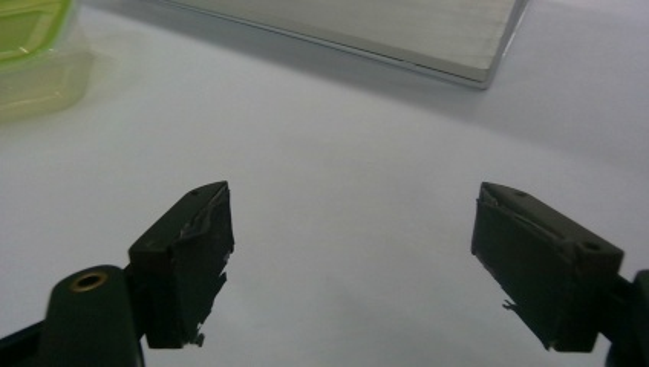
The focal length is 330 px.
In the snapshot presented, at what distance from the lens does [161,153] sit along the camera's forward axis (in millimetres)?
223

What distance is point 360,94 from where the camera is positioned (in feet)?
0.800

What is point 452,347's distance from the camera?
0.143m

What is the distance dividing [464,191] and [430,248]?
4.2 centimetres

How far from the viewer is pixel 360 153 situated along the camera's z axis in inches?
8.30

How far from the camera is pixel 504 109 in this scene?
224mm

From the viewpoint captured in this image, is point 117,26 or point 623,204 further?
point 117,26

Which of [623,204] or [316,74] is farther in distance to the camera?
[316,74]

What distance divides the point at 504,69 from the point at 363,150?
13.3 cm

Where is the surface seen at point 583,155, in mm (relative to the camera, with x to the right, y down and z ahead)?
(156, -17, 198)

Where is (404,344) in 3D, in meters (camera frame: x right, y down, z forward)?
(0.035, 0.071, 0.145)

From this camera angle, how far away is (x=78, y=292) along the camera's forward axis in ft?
0.197

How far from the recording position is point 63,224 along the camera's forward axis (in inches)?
7.67

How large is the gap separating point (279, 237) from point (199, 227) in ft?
0.349

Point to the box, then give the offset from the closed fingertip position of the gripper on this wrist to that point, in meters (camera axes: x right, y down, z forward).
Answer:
[34, 58], offset (-0.203, -0.090, 0.110)

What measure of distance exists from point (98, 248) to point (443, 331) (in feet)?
0.605

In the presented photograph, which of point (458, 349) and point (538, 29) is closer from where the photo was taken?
point (458, 349)

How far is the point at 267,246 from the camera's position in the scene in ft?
0.583
